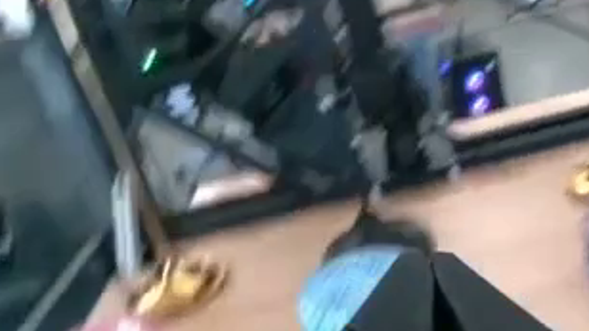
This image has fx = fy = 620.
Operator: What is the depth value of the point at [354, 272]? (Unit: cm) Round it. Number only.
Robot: 30
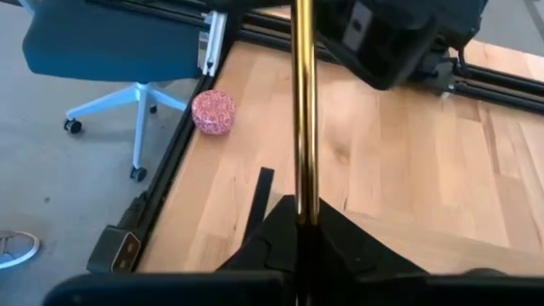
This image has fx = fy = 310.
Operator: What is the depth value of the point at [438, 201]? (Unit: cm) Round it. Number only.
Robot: 46
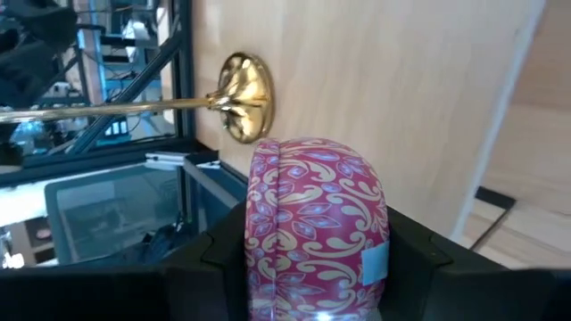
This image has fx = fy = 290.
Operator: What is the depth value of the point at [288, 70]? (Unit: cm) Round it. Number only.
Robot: 18
